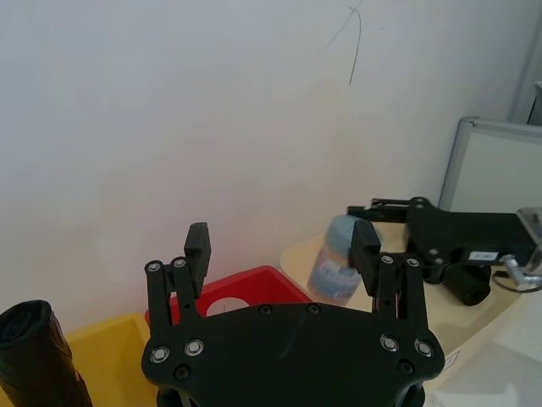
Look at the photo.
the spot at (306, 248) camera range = 62.9 cm
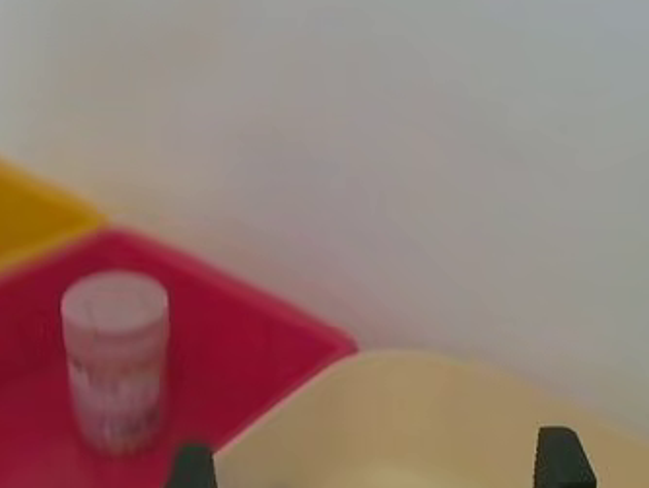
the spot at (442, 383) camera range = 36.9 cm
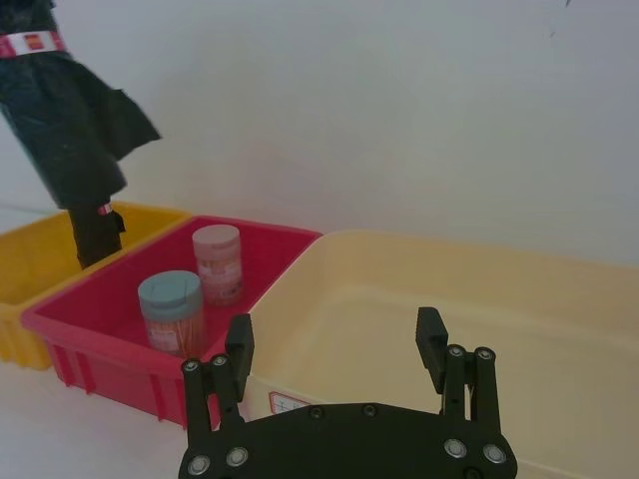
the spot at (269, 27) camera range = 45.7 cm
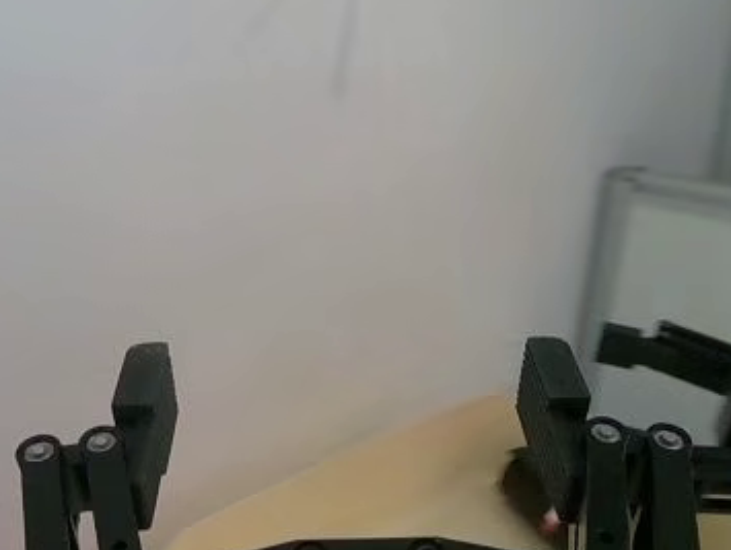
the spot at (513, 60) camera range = 64.3 cm
